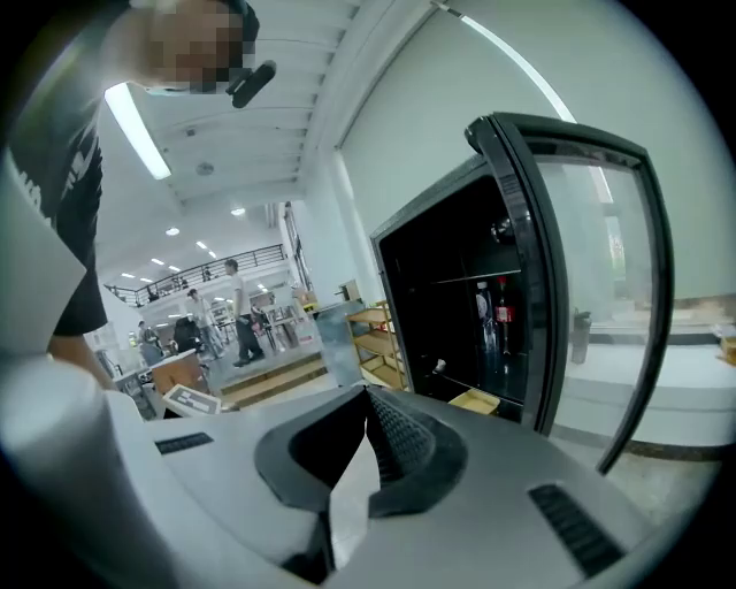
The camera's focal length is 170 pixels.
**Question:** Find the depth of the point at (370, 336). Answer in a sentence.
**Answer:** The distance between the lens and the point at (370, 336) is 160 centimetres.

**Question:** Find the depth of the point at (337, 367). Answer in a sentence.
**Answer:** The estimated depth of the point at (337, 367) from the camera is 162 centimetres.

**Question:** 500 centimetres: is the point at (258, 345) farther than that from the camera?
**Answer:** No.

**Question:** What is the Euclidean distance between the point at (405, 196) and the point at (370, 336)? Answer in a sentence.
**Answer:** Going straight from the point at (405, 196) to the point at (370, 336) covers 124 centimetres.

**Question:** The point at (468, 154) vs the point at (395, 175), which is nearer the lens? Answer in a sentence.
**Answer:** For the point at (468, 154) versus the point at (395, 175), closer to the camera is the point at (468, 154).

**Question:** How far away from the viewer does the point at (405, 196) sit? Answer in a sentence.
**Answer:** The point at (405, 196) appears at a camera distance of 119 centimetres.

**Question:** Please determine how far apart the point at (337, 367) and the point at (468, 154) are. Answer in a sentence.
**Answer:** The 3D distance between the point at (337, 367) and the point at (468, 154) comes to 193 centimetres.

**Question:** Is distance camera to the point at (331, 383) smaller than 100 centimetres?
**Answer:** No.

